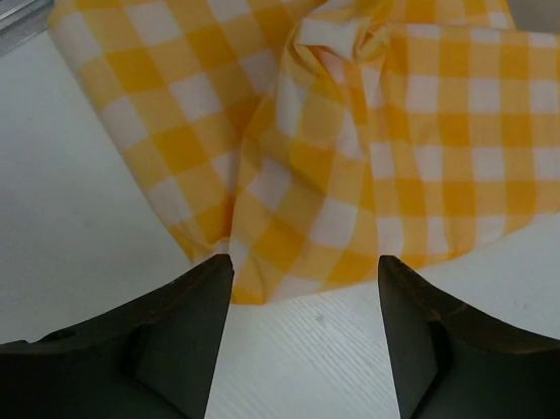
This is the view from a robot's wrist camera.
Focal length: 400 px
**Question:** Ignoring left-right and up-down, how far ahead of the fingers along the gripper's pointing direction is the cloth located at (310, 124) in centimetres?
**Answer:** around 8.5 centimeters

